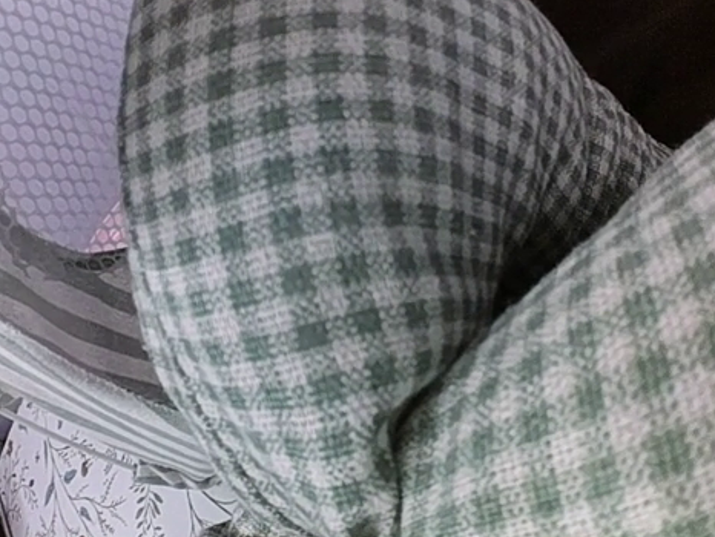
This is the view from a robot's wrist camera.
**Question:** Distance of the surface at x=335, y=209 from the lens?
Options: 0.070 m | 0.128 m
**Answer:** 0.070 m

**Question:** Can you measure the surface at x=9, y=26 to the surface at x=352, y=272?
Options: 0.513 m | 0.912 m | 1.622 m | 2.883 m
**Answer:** 0.513 m

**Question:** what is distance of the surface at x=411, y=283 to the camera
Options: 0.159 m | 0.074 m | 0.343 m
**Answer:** 0.074 m

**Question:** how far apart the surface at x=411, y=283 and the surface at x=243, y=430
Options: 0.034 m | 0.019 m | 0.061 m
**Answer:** 0.034 m

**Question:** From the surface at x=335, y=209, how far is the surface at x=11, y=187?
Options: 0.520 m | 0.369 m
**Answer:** 0.520 m

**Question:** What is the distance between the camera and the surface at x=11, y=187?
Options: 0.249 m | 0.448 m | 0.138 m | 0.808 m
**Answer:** 0.448 m

